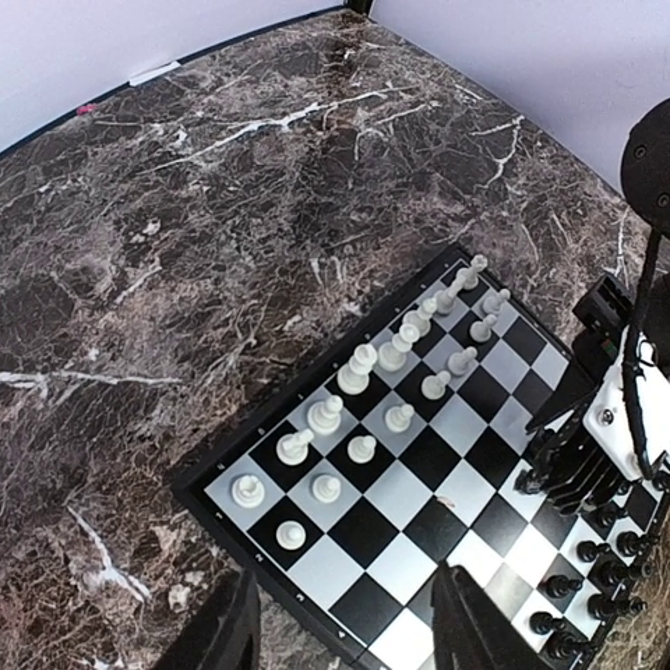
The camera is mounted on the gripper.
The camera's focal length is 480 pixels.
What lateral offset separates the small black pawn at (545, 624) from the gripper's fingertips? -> The off-center distance of the small black pawn at (545, 624) from the gripper centerline is 13 centimetres right.
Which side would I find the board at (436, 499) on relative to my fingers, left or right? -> Relative to the gripper, the board at (436, 499) is on the right.
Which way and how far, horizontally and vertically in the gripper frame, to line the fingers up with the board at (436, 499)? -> The sideways and vertical offset from the gripper's axis to the board at (436, 499) is 6 centimetres right and 11 centimetres down.
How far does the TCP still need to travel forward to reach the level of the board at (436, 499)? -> Moving straight along its axis, the tool tip reaches the level of the board at (436, 499) after 15 centimetres.
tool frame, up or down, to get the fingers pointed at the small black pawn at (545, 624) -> For pointing at the small black pawn at (545, 624), the required vertical shift in the gripper's frame is down.
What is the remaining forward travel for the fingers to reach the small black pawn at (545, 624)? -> The gripper's remaining advance to be level with the small black pawn at (545, 624) is 9 centimetres.
